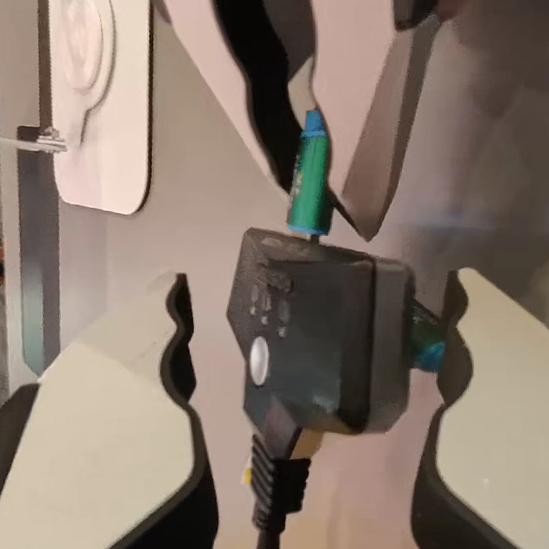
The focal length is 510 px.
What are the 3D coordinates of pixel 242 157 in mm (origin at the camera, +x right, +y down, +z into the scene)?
(-14, -58, 269)

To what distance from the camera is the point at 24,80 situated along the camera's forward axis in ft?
1.732

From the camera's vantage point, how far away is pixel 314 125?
139mm

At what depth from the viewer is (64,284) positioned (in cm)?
48.3

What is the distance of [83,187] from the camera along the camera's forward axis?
422mm

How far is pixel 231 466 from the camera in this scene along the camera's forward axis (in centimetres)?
29.1

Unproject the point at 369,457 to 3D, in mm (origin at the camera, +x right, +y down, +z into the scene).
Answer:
(43, 81, 210)

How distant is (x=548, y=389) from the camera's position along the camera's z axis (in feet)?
0.268

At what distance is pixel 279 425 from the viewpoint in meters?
0.137

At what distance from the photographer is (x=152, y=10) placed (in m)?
0.331

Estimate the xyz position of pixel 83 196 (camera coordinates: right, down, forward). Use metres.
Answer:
(-0.147, -0.057, 0.424)

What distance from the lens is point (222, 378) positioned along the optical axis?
29.4 centimetres
